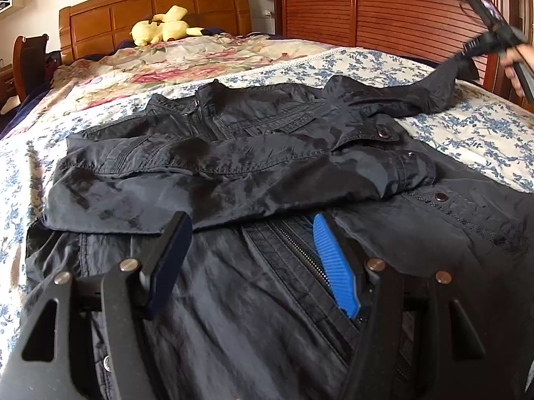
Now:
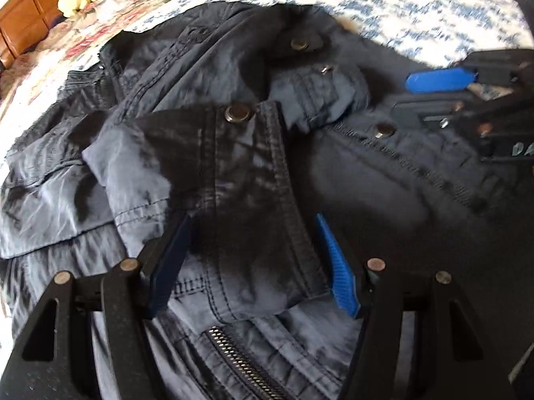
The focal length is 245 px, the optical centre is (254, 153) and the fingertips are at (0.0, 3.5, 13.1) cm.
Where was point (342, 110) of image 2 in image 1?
[418, 181]
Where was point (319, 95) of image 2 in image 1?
[407, 168]
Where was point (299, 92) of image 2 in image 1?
[394, 163]
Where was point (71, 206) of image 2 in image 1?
[183, 206]
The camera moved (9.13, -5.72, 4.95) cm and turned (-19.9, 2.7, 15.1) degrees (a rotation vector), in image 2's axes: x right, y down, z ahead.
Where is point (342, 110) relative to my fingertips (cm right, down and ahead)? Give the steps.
In image 1: (418, 181)
Lens distortion: too large to triangulate
Depth by eye ≈ 15.5 cm
Right of the camera ≈ 5.9 cm
Down from the camera ≈ -2.9 cm
Offset = (right, down, depth) - fingertips = (5.9, -2.9, 15.5) - (0.0, 3.5, 13.1) = (5.9, -6.4, 2.4) cm
Between the fingers? no
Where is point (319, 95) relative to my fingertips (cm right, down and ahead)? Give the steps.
In image 1: (407, 168)
Lens distortion: too large to triangulate
Depth by eye ≈ 15.7 cm
Right of the camera ≈ 4.4 cm
Down from the camera ≈ -3.9 cm
Offset = (right, down, depth) - fingertips = (4.4, -3.9, 15.7) - (0.0, 3.5, 13.1) = (4.4, -7.4, 2.6) cm
Between the fingers? no
